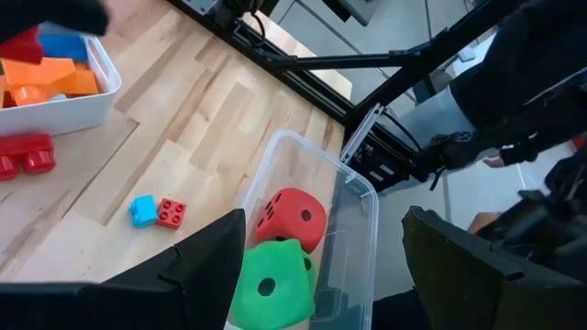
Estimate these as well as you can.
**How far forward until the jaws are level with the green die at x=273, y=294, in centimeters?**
13.2 centimeters

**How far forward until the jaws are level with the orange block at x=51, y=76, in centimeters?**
25.4 centimeters

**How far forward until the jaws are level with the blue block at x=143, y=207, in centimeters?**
22.9 centimeters

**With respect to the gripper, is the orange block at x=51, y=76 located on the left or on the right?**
left

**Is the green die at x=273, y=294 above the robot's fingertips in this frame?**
no

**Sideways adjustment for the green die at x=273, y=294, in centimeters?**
left: 3.2 centimeters

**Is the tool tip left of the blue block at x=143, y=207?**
no

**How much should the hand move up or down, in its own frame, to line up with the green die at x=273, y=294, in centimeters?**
down: 15.8 centimeters

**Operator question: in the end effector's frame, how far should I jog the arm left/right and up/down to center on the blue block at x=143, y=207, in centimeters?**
left: 19.9 centimeters, down: 11.5 centimeters

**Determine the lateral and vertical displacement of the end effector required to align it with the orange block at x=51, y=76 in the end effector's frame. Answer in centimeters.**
left: 29.0 centimeters, up: 3.9 centimeters

